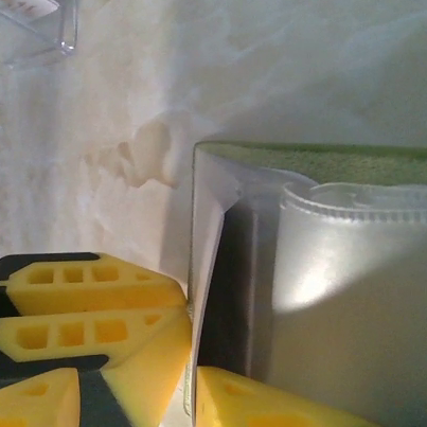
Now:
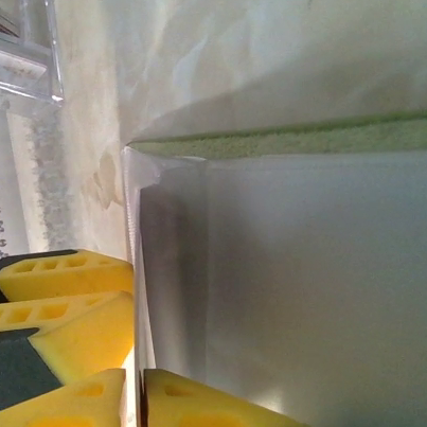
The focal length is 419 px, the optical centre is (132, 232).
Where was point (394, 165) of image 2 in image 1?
out of view
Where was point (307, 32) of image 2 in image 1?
out of view
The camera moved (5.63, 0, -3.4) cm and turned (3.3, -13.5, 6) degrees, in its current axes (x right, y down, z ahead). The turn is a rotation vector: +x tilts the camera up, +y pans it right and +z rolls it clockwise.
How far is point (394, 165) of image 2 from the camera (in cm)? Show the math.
In image 1: out of view, so can't triangulate
Depth: about 6.0 cm
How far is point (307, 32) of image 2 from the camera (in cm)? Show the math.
In image 1: out of view, so can't triangulate
Depth: about 7.3 cm
